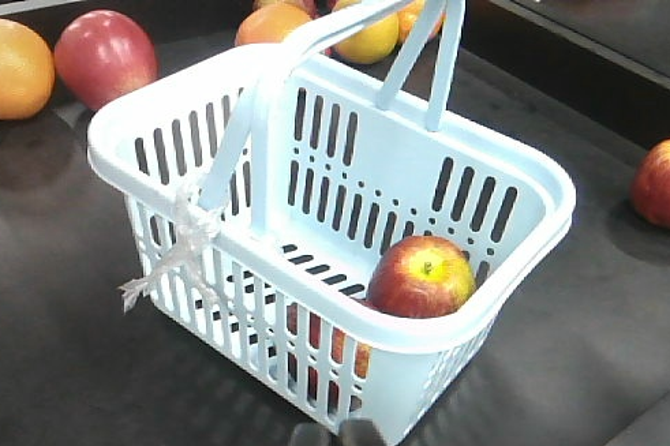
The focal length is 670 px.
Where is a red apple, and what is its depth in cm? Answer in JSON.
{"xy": [103, 51], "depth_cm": 63.3}
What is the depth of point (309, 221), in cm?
57.3
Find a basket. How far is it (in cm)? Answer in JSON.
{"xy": [270, 167], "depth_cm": 32.3}
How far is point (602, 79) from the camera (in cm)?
74.5
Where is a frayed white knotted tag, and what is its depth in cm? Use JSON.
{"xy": [194, 231], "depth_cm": 35.1}
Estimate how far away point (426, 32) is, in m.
0.415
